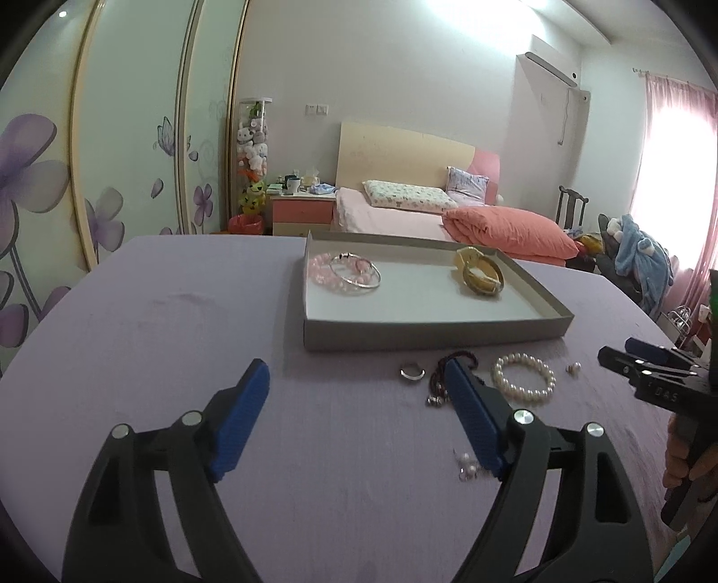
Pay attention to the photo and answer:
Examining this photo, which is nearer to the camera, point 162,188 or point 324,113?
point 162,188

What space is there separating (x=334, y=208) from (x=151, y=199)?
1.237 m

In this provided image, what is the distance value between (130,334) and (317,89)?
7.256ft

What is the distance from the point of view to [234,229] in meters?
1.757

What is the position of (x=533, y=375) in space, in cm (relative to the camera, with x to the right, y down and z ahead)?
(17.8, 8.3, 23.0)

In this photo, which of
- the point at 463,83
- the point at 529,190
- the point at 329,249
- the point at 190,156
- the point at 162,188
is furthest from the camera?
the point at 529,190

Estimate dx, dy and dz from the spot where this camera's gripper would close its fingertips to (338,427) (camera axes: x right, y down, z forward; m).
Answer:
(-0.013, 0.057, 0.042)

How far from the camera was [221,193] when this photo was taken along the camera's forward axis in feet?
6.018

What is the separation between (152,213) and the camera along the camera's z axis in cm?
95.6

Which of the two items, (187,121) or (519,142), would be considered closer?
(187,121)

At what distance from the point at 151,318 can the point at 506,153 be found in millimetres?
2882

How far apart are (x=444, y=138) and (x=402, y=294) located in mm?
2218

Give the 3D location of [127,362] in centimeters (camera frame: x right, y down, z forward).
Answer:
(-20.7, 6.2, 17.7)

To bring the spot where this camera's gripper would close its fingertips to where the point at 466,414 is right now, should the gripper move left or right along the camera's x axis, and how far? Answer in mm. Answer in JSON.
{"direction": "right", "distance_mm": 39}

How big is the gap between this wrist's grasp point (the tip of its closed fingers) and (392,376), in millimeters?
100

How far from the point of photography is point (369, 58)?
1.600 meters

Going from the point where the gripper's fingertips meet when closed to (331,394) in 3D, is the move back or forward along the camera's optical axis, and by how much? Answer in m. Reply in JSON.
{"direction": "forward", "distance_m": 0.066}

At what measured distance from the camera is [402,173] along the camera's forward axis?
6.875ft

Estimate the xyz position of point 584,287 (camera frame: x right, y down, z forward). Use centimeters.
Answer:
(50.2, -1.2, 45.8)

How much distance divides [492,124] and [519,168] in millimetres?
543

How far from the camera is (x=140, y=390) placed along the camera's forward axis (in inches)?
6.29

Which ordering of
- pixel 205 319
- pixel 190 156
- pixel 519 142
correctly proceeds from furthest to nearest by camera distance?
1. pixel 519 142
2. pixel 190 156
3. pixel 205 319

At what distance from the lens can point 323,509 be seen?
12.1 centimetres

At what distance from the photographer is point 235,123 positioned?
1.663 meters

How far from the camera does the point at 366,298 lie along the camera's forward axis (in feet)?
1.026

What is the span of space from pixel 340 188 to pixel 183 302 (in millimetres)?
1987

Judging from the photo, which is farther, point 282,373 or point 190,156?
point 190,156
